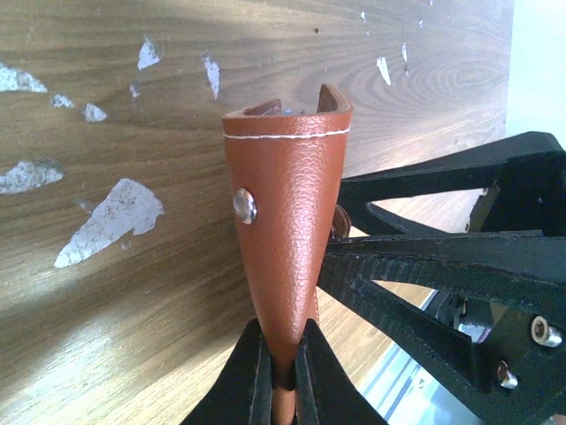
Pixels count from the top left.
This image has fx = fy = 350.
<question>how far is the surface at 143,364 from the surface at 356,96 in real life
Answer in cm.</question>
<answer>About 16.8 cm</answer>
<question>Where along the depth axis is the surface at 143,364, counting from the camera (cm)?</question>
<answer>About 11.7 cm</answer>
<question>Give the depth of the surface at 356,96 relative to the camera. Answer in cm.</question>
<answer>About 19.7 cm</answer>
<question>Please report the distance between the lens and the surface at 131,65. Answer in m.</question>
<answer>About 0.102 m</answer>
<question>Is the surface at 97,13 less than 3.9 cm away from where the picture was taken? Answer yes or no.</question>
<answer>No</answer>
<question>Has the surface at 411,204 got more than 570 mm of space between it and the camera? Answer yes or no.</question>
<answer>No</answer>
